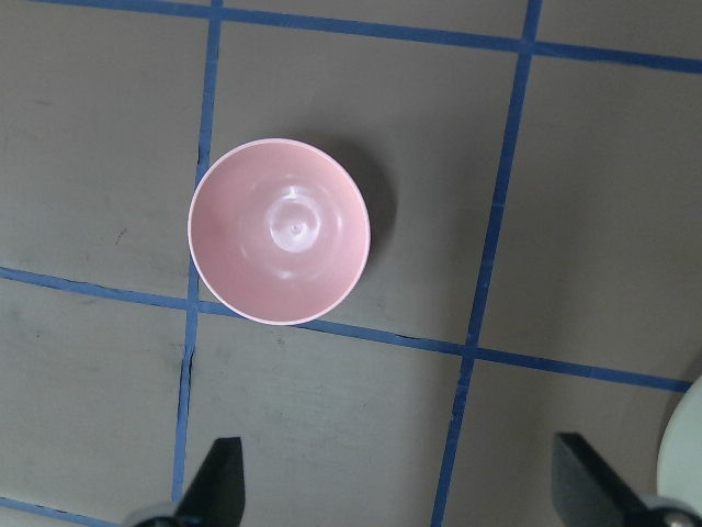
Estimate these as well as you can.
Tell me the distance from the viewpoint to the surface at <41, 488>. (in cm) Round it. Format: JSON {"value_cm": 50}
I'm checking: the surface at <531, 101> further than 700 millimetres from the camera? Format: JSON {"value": false}
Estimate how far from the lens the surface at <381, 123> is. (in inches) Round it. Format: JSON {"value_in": 16}
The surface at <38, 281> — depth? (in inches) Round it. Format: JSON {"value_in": 18}
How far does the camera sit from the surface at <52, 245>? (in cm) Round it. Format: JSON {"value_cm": 45}
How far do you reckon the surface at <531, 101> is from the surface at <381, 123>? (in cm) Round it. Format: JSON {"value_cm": 11}
